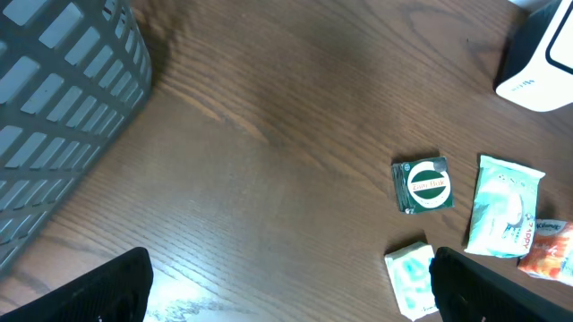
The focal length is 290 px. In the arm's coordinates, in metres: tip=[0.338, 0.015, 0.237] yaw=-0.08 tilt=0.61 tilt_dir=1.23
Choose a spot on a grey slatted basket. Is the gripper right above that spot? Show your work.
Grey slatted basket: at (76, 62)
Going straight down, the gripper lands at: (249, 218)
Error right in the image: about -0.119 m
Error up in the image: about 0.107 m
Image right, in the arm's axes = (cos(yaw), sin(yaw)) = (cos(-0.08), sin(-0.08)) = (0.997, -0.080)
Image up, in the arm's axes = (-sin(yaw), cos(yaw)) = (0.080, 0.997)
Move = error right * image right + error up * image up = -0.119 * (0.997, -0.080) + 0.107 * (0.080, 0.997) = (-0.110, 0.116) m
Goal = tip + move = (0.338, 0.015) + (-0.110, 0.116) = (0.228, 0.131) m
Length of the move = sqrt((-0.110)^2 + 0.116^2) = 0.160 m
Lined up (within 0.02 m)? 0.160 >= 0.02, so no
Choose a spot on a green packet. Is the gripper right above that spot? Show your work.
Green packet: at (423, 183)
Going straight down, the gripper lands at: (249, 218)
Error right in the image: about 0.201 m
Error up in the image: about 0.042 m
Image right, in the arm's axes = (cos(yaw), sin(yaw)) = (cos(-0.08), sin(-0.08)) = (0.997, -0.080)
Image up, in the arm's axes = (-sin(yaw), cos(yaw)) = (0.080, 0.997)
Move = error right * image right + error up * image up = 0.201 * (0.997, -0.080) + 0.042 * (0.080, 0.997) = (0.204, 0.026) m
Goal = tip + move = (0.338, 0.015) + (0.204, 0.026) = (0.542, 0.041) m
Length of the move = sqrt(0.204^2 + 0.026^2) = 0.206 m
Lined up (within 0.02 m)? 0.206 >= 0.02, so no
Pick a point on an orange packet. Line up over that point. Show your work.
Orange packet: at (548, 260)
Going straight down, the gripper lands at: (249, 218)
Error right in the image: about 0.356 m
Error up in the image: about -0.048 m
Image right, in the arm's axes = (cos(yaw), sin(yaw)) = (cos(-0.08), sin(-0.08)) = (0.997, -0.080)
Image up, in the arm's axes = (-sin(yaw), cos(yaw)) = (0.080, 0.997)
Move = error right * image right + error up * image up = 0.356 * (0.997, -0.080) + (-0.048) * (0.080, 0.997) = (0.351, -0.076) m
Goal = tip + move = (0.338, 0.015) + (0.351, -0.076) = (0.689, -0.061) m
Length of the move = sqrt(0.351^2 + (-0.076)^2) = 0.359 m
Lined up already (within 0.02 m)? 0.359 >= 0.02, so no
